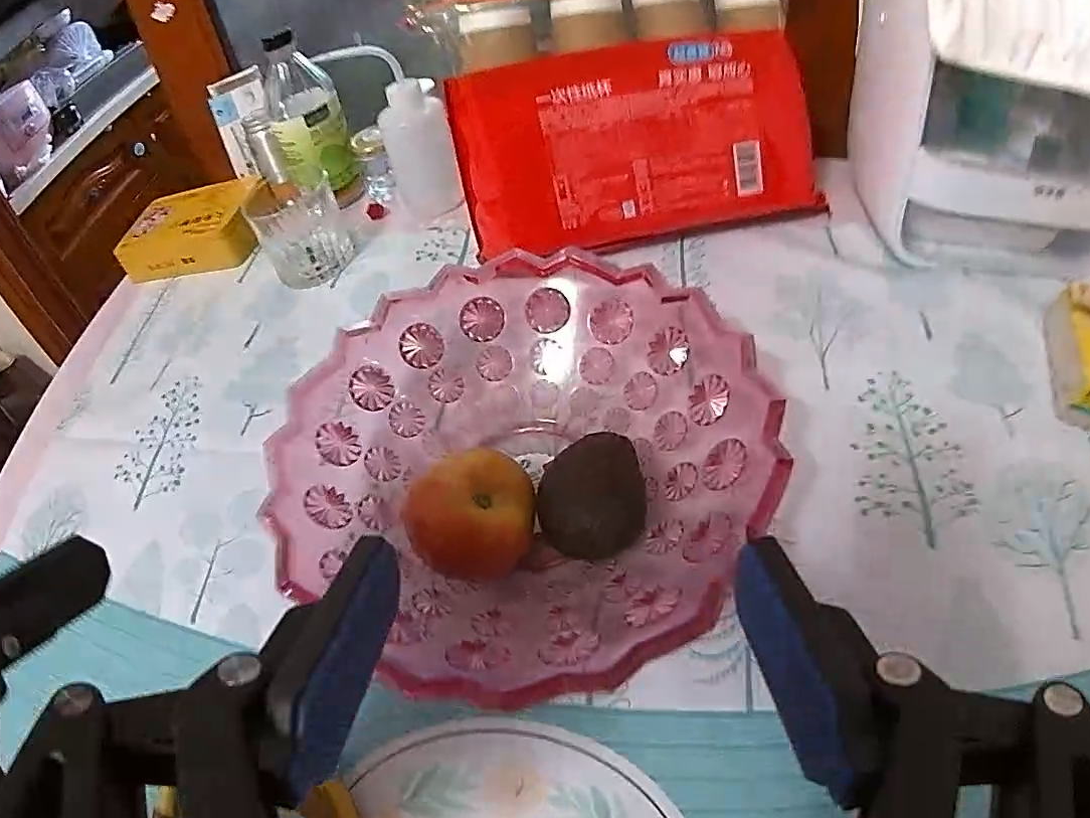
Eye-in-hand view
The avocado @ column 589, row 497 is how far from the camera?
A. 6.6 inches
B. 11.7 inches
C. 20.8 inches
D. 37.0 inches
B. 11.7 inches
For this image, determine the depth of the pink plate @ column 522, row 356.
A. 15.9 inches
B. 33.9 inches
A. 15.9 inches
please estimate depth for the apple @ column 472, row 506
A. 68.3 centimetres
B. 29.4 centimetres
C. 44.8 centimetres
B. 29.4 centimetres
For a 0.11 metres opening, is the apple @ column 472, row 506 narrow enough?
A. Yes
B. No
A. Yes
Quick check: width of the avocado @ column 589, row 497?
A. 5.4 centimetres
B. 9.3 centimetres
A. 5.4 centimetres
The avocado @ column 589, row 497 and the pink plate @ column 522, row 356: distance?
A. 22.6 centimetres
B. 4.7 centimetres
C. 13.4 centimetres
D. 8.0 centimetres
C. 13.4 centimetres
